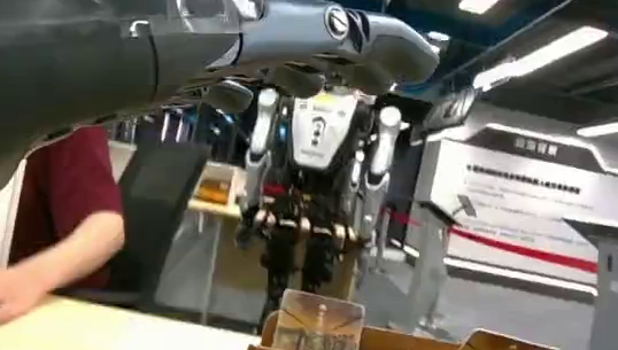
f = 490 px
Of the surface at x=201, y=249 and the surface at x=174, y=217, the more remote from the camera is the surface at x=201, y=249.
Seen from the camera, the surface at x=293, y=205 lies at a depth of 2.40 metres.
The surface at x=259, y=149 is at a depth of 2.41 metres.
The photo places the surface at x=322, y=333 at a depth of 0.32 metres.
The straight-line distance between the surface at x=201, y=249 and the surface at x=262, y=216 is 0.97 metres.
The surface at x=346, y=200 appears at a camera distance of 2.37 metres.
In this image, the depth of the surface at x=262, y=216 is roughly 2.49 metres.
